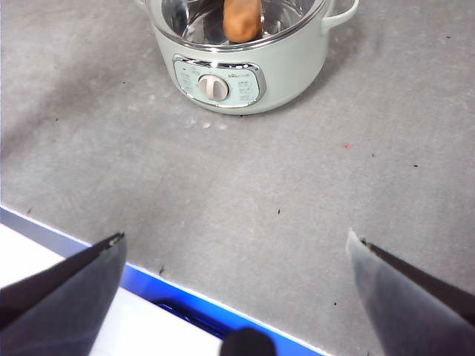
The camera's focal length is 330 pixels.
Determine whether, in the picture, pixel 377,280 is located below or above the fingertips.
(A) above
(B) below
B
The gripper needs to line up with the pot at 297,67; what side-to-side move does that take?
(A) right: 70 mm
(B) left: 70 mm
A
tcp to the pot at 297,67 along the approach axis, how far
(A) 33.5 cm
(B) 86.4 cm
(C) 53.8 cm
A
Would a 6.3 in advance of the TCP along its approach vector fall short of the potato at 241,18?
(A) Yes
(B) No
A
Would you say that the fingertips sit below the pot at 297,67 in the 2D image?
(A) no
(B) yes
B
